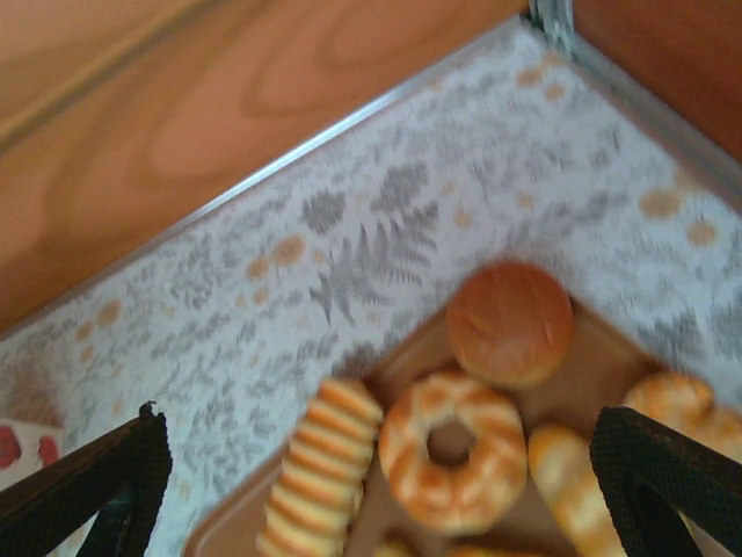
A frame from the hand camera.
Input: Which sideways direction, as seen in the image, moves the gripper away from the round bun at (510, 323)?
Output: left
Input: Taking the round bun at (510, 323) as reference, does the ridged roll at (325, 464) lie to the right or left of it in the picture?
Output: left
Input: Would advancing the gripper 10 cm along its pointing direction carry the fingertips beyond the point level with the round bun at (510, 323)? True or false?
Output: False.
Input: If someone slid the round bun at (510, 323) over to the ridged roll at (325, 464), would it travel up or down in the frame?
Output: down
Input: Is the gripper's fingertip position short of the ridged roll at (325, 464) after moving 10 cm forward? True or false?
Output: True.
